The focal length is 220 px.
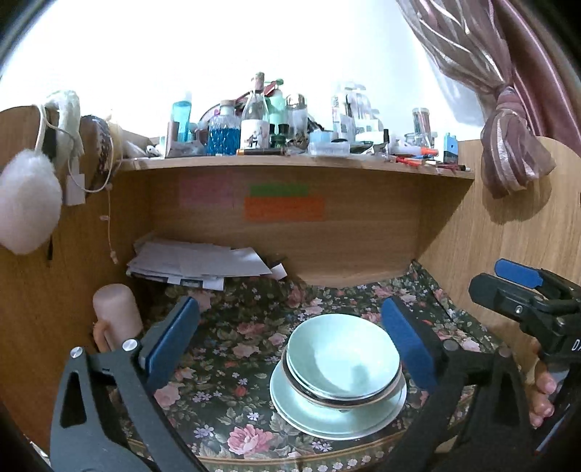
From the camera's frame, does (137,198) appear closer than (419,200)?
Yes

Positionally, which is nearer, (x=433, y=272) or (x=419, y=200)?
(x=433, y=272)

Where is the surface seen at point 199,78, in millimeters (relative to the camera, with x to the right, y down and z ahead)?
(-238, -413, 448)

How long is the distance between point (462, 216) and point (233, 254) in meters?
0.55

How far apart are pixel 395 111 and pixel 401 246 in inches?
15.99

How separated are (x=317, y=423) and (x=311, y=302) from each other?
36.5 cm

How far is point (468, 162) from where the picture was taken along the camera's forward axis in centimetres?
38.0

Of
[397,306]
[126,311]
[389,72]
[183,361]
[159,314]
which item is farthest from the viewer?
[389,72]

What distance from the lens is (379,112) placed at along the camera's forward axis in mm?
524

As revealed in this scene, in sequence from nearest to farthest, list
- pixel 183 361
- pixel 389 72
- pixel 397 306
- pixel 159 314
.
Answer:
pixel 397 306 → pixel 183 361 → pixel 159 314 → pixel 389 72

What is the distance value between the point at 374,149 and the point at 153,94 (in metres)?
0.58

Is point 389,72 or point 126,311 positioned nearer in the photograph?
point 126,311

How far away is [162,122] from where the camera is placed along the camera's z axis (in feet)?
1.52

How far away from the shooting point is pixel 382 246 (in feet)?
1.98

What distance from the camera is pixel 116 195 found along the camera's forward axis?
32.6 cm

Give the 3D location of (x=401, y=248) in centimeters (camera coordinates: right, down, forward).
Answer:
(33.5, 4.0, 61.2)

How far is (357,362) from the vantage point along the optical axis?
0.26 metres

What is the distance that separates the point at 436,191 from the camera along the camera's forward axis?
0.52 m

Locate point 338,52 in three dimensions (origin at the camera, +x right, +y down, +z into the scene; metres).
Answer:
(0.141, -0.525, 0.472)

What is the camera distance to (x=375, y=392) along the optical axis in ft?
0.59

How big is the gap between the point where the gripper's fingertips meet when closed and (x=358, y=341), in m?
0.21

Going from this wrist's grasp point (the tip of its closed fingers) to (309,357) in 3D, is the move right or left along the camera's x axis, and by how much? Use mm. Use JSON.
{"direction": "right", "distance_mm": 27}

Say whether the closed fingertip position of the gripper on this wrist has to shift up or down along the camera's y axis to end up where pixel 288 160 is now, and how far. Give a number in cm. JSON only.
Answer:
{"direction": "up", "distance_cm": 14.4}

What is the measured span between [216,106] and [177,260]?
0.33m

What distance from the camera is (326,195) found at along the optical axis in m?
0.55

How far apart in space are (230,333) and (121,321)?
8.38 inches

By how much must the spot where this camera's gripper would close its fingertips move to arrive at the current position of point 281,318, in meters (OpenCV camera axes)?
(-0.017, 0.145, 0.328)
